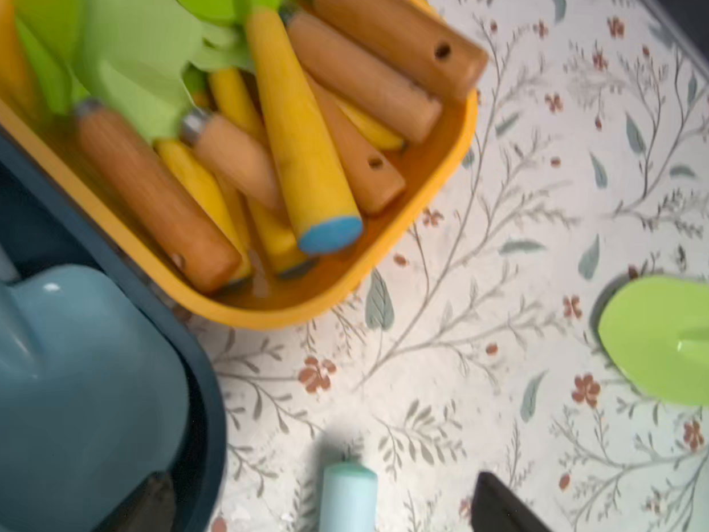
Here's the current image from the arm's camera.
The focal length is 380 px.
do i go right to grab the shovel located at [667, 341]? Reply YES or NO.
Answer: YES
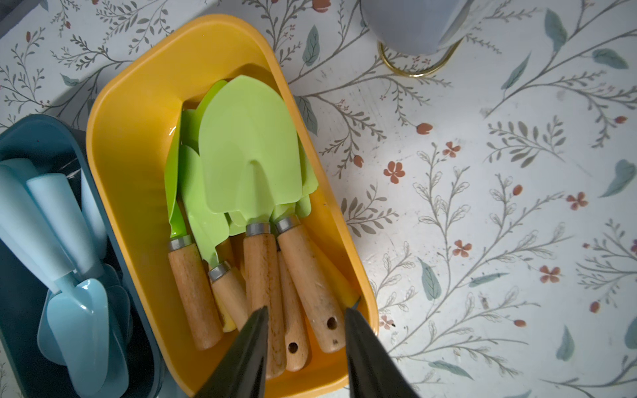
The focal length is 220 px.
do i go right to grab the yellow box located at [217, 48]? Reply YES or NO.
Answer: NO
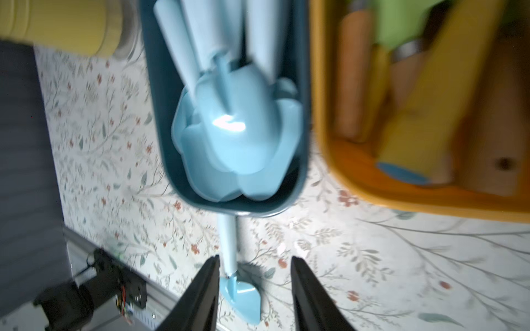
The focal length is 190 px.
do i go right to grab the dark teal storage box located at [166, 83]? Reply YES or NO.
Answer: NO
